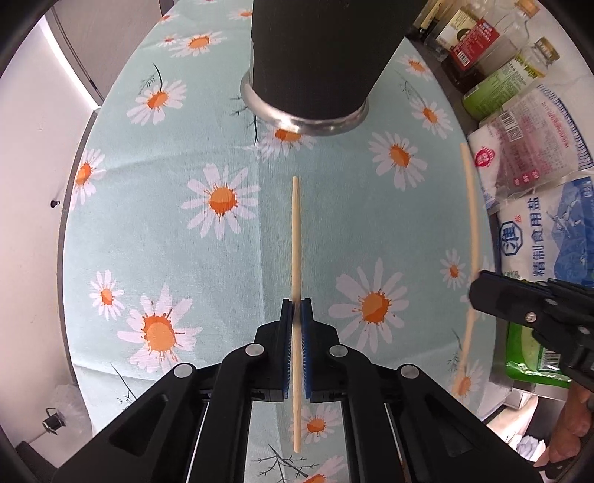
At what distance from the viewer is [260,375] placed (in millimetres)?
72

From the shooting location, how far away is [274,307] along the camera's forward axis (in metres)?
0.15

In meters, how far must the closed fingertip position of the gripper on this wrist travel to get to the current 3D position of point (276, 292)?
0.02

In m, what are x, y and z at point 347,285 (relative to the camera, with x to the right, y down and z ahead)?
(0.034, 0.026, 0.157)

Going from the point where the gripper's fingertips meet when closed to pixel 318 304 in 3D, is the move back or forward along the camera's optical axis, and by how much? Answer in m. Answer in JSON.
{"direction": "forward", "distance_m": 0.021}

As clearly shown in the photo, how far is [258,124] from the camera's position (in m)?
0.16

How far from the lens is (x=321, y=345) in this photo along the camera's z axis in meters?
0.08

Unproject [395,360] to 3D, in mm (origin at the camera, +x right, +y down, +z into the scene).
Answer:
(78, 89, 155)

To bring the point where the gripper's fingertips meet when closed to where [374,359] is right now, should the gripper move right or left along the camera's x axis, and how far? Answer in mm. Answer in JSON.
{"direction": "right", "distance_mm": 58}

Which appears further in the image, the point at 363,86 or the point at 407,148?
the point at 407,148

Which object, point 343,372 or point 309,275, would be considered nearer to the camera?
point 343,372

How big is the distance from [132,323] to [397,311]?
19.9 centimetres

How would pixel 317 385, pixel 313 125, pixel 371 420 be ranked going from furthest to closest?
pixel 313 125
pixel 317 385
pixel 371 420

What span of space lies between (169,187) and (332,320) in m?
0.15

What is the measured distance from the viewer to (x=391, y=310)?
0.16 meters

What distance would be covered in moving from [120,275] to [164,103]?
15.5 centimetres

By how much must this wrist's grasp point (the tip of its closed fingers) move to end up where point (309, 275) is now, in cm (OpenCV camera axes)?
(0.7, -1.7, 2.3)

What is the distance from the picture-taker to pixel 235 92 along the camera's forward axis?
0.17 m

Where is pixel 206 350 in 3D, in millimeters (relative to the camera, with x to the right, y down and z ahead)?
(-62, 68, 135)

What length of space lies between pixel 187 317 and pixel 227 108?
167mm

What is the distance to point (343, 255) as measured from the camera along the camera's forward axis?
159 mm

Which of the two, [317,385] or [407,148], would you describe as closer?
[317,385]

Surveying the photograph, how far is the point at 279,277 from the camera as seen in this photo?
0.492ft

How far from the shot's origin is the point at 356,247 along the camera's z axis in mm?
162

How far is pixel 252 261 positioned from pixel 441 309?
0.16 m

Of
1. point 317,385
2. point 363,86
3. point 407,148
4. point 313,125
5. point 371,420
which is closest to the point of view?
point 371,420

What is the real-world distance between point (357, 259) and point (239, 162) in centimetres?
11.1
